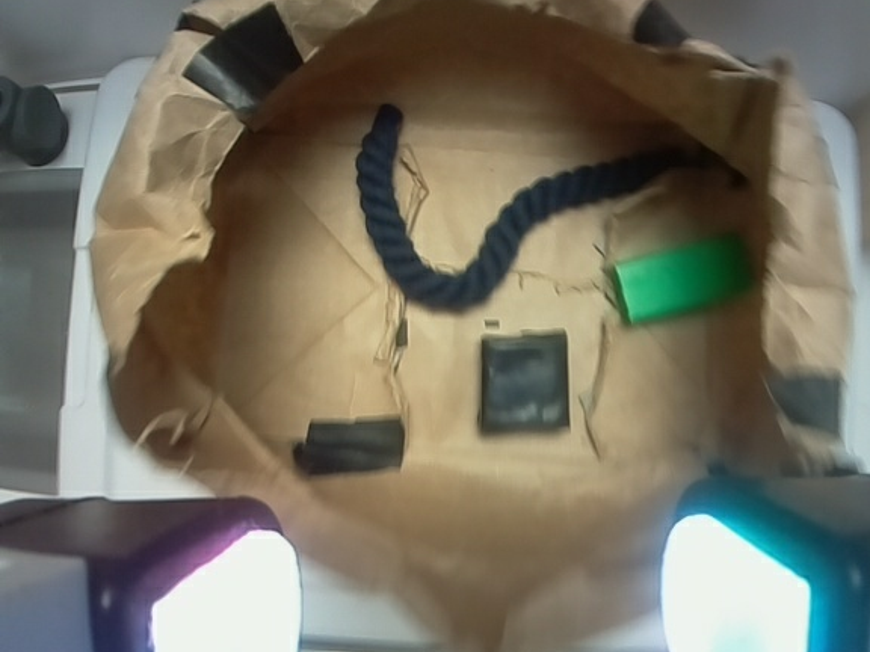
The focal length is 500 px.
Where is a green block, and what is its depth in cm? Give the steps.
Location: (675, 281)
Edges: (618, 297), (749, 262)
Span in the image = √((749 − 618)² + (297 − 262)²) = 136 px
Actual span ≈ 6.5 cm
Distance from the camera = focal length × actual span / span in the image = 500 × 6.5 / 136 = 23.9 cm
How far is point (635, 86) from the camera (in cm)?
18.5
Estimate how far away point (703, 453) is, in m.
0.243
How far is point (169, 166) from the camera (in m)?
0.148
